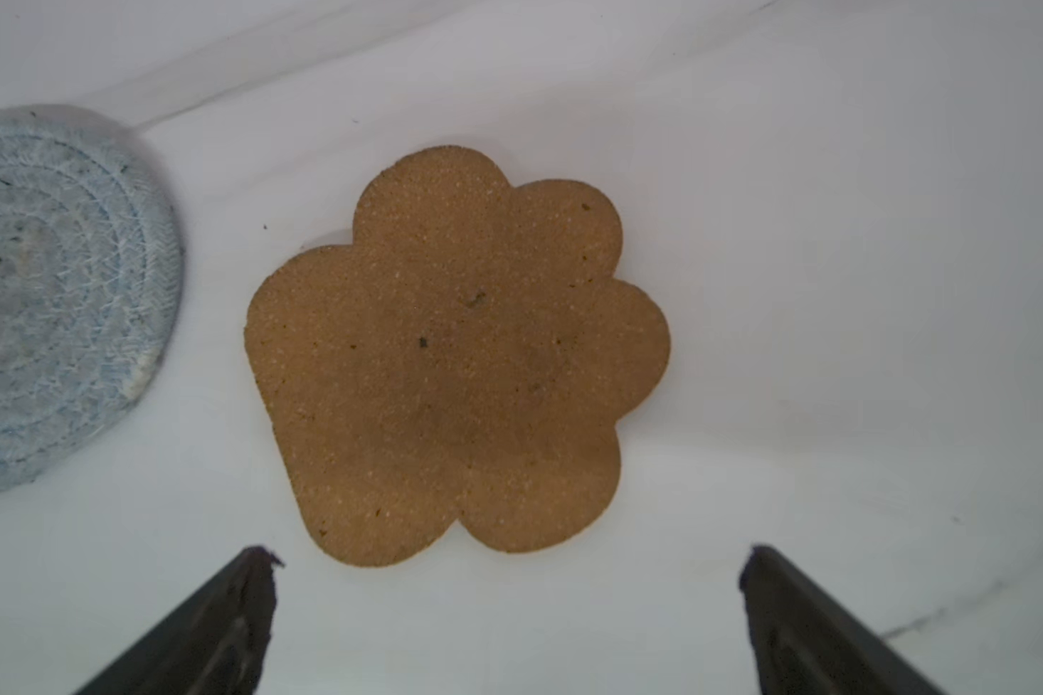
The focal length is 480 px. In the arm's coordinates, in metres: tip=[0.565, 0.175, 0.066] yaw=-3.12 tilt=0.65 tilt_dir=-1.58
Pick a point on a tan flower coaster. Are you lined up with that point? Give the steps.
Tan flower coaster: pixel (452, 348)
Spot straight below the gripper: (505, 529)
Offset right in the picture ≈ -0.016 m
Offset up in the picture ≈ 0.047 m
Picture right, in the arm's axes = (cos(yaw), sin(yaw)) = (cos(-3.12), sin(-3.12)) = (-1.000, -0.022)
Picture up, in the arm's axes = (-sin(yaw), cos(yaw)) = (0.022, -1.000)
Move = offset right · picture right + offset up · picture up = -0.016 · (-1.000, -0.022) + 0.047 · (0.022, -1.000) = (0.017, -0.047) m
Goal = tip + move = (0.565, 0.175) + (0.017, -0.047) = (0.582, 0.128) m
Length of the move = √(0.017² + (-0.047)²) = 0.050 m
Lined up (within 0.02 m)? 0.050 ≥ 0.02, so no
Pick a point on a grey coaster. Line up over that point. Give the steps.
Grey coaster: pixel (11, 244)
Spot straight below the gripper: (505, 529)
Offset right in the picture ≈ -0.149 m
Offset up in the picture ≈ 0.075 m
Picture right, in the arm's axes = (cos(yaw), sin(yaw)) = (cos(-3.12), sin(-3.12)) = (-1.000, -0.022)
Picture up, in the arm's axes = (-sin(yaw), cos(yaw)) = (0.022, -1.000)
Move = offset right · picture right + offset up · picture up = -0.149 · (-1.000, -0.022) + 0.075 · (0.022, -1.000) = (0.151, -0.072) m
Goal = tip + move = (0.565, 0.175) + (0.151, -0.072) = (0.716, 0.103) m
Length of the move = √(0.151² + (-0.072)²) = 0.167 m
Already lined up (within 0.02 m)? 0.167 ≥ 0.02, so no
